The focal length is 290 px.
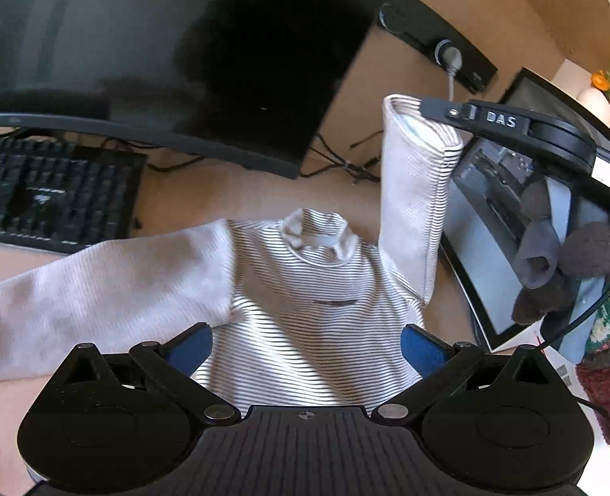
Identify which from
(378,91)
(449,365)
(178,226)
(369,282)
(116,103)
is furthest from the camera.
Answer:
(378,91)

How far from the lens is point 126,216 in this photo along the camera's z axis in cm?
26.1

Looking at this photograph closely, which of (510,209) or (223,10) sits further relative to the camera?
(510,209)

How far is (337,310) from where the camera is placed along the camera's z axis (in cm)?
33.6

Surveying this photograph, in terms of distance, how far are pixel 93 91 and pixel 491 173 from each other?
615 mm

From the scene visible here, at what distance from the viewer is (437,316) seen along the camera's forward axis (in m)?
0.42

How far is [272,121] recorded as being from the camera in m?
0.28

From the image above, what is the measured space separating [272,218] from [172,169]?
0.16 metres

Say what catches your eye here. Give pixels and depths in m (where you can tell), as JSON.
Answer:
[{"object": "sleeve could snag cables", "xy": [344, 164]}, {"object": "monitor", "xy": [179, 73], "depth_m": 0.225}, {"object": "shirt", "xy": [305, 294], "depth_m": 0.334}, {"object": "collar", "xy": [317, 239], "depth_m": 0.401}, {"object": "desk", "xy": [344, 199], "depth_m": 0.520}]

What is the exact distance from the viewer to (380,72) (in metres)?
0.44

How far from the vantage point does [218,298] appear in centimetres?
26.4

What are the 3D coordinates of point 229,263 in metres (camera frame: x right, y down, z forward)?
(-0.076, 0.015, 0.291)

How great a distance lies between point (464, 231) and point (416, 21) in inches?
15.65

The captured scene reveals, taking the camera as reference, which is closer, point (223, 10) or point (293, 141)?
point (223, 10)

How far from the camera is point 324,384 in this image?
25.5 centimetres

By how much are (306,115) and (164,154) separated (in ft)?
0.78

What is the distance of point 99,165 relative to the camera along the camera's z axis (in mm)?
258

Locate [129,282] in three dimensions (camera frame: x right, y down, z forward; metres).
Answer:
(-0.161, 0.031, 0.236)
